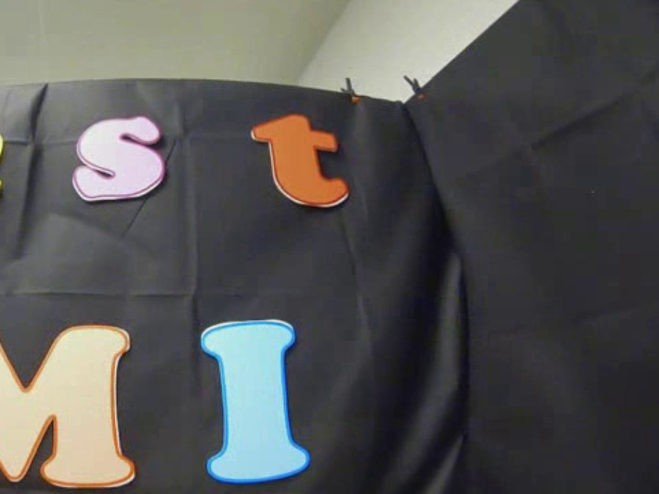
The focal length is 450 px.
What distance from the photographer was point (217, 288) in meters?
0.703

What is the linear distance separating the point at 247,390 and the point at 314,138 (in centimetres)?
64.3

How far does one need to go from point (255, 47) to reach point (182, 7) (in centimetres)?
49.0

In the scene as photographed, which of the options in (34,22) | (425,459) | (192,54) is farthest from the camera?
(192,54)

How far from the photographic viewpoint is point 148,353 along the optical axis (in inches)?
23.63

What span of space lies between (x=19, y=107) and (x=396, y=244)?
2.858 feet

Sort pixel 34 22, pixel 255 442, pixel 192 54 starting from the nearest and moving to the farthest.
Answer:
pixel 255 442, pixel 34 22, pixel 192 54

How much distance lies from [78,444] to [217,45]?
2226 mm

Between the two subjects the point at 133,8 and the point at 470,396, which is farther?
the point at 133,8

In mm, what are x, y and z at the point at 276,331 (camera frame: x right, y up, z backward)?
(-85, -156, -702)

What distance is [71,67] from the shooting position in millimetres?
1819

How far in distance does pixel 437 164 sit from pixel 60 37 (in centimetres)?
180.6

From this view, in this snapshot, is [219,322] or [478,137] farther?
[478,137]

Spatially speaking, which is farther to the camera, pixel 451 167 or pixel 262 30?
pixel 262 30

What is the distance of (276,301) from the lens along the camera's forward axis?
28.85 inches

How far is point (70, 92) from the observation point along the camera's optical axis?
81.9 centimetres

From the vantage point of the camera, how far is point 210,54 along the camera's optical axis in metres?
2.111

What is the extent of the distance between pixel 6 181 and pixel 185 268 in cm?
39.8

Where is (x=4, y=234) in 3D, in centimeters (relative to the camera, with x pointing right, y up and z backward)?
(-54.1, 4.4, -59.7)

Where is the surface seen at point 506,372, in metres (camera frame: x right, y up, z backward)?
(0.376, -0.248, -0.801)

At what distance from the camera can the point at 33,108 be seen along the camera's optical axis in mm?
757

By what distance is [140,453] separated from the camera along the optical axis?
0.519 meters

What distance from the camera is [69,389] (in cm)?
51.8
